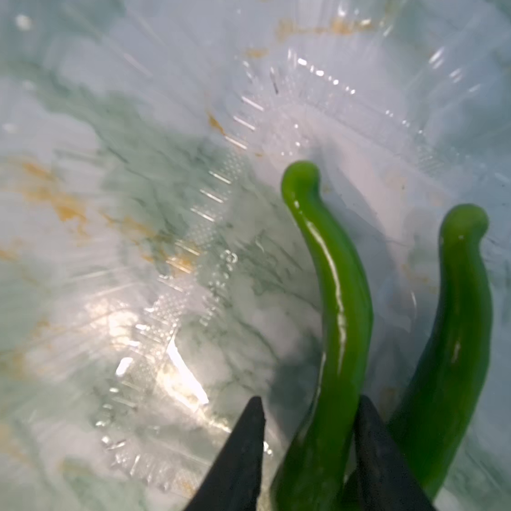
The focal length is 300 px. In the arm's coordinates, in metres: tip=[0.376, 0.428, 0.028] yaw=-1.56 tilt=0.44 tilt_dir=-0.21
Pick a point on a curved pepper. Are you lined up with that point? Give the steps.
Curved pepper: at (306, 483)
Going straight down, the gripper lands at: (301, 414)
Error right in the image ≈ 0.001 m
Error up in the image ≈ -0.014 m
Image right, in the arm's axes = (cos(yaw), sin(yaw)) = (cos(-1.56), sin(-1.56)) = (0.011, -1.000)
Image up, in the arm's axes = (-sin(yaw), cos(yaw)) = (1.000, 0.011)
Move = error right * image right + error up * image up = 0.001 * (0.011, -1.000) + (-0.014) * (1.000, 0.011) = (-0.014, -0.001) m
New position = tip + move = (0.376, 0.428) + (-0.014, -0.001) = (0.362, 0.427) m
Length of the move = sqrt((-0.014)^2 + (-0.001)^2) = 0.014 m
Lined up (within 0.02 m)? 0.014 < 0.02, so yes
